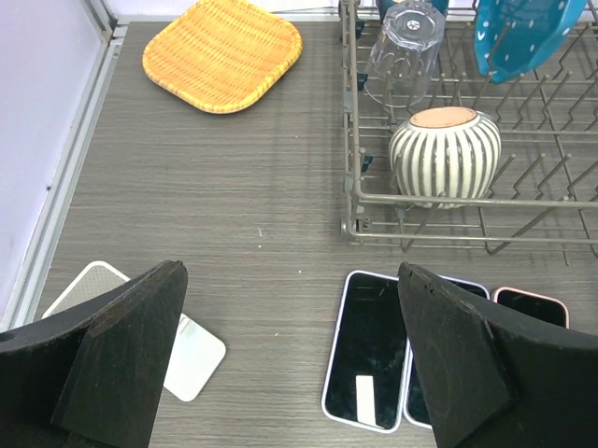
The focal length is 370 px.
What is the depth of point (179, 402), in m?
0.359
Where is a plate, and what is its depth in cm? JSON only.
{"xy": [523, 28], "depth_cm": 41.6}
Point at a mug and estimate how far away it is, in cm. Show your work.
Position in the image: (445, 154)
Edges: (389, 152), (500, 152)
Size in the image = 500 - 389 = 111 px
Actual size: about 9.6 cm
Distance from the camera = focal length * actual size / size in the image = 370 * 9.6 / 111 = 32.0 cm
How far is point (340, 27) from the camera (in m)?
0.569
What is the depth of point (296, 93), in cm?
51.6
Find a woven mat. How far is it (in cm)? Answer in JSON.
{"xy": [221, 53], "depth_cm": 54.4}
